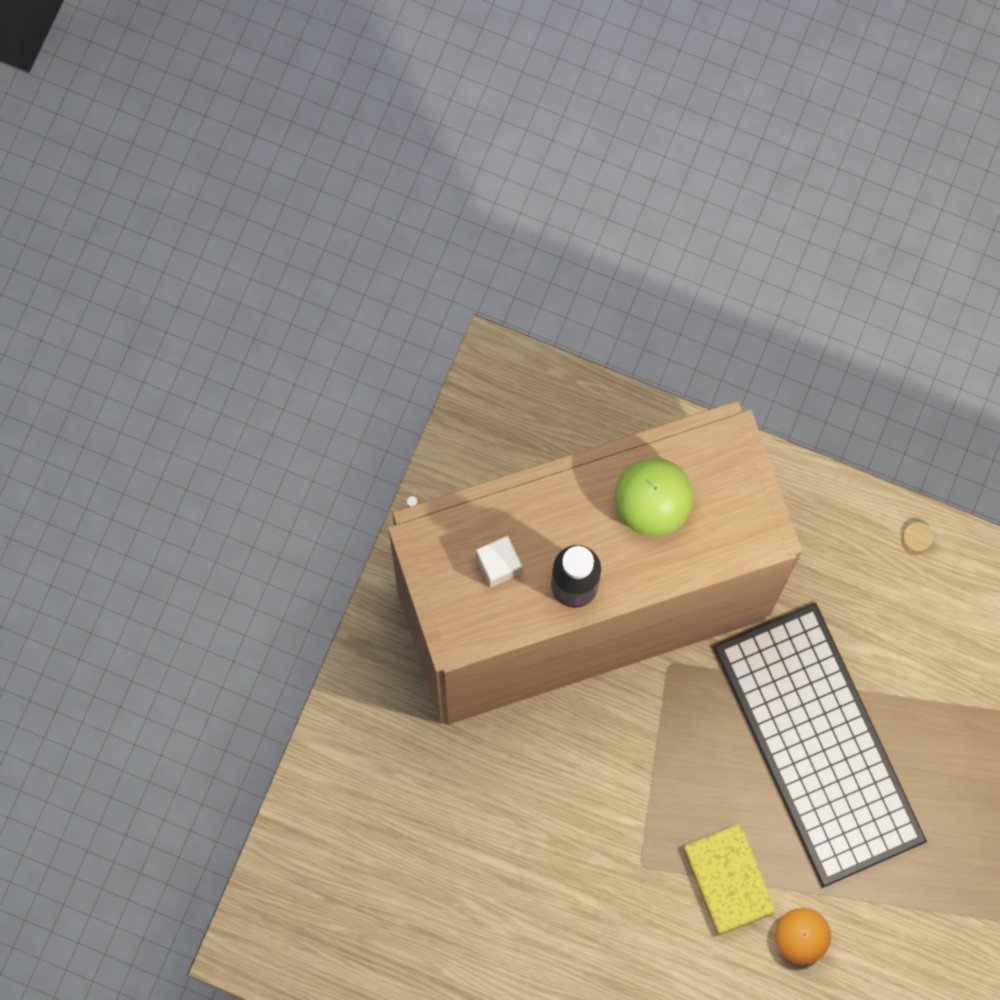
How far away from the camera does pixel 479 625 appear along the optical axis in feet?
10.597

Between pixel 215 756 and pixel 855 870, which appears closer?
pixel 855 870

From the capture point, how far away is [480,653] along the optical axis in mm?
3224

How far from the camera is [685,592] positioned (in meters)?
3.239

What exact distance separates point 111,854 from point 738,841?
1112 millimetres

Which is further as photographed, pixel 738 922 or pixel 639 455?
pixel 738 922

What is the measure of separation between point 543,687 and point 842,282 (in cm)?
115.2

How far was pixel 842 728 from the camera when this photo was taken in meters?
3.564

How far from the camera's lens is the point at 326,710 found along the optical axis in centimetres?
358.5

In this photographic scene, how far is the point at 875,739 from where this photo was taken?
11.695ft

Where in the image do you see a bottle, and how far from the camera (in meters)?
[575, 576], 3.120 meters

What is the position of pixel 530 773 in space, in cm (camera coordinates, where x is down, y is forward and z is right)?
(31.3, 357.0, 3.5)

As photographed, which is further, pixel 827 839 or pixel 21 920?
pixel 21 920

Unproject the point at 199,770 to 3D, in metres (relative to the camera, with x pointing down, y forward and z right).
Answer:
(0.374, 4.316, -0.415)

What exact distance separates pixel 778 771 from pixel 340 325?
1189 mm

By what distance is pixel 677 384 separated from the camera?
4.439 meters

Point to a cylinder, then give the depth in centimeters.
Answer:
[917,538], 360.5 centimeters

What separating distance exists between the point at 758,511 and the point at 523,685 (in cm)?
38.4

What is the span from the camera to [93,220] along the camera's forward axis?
448.6 centimetres
